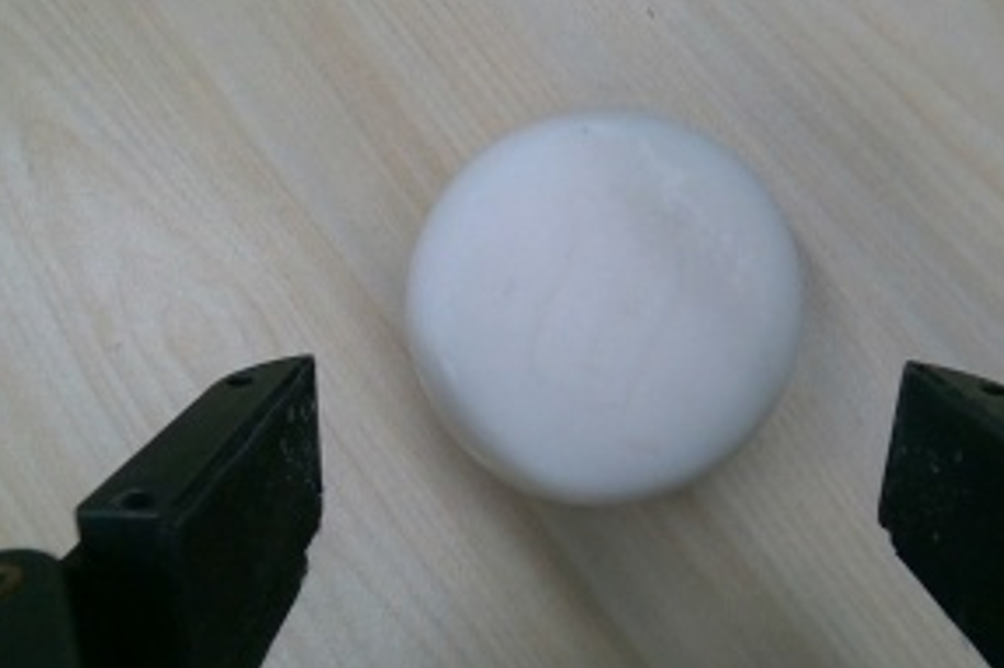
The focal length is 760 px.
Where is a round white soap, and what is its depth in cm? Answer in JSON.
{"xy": [606, 267], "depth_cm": 11.8}
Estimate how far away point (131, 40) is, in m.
0.162
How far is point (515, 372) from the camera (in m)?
0.117
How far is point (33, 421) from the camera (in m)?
0.156
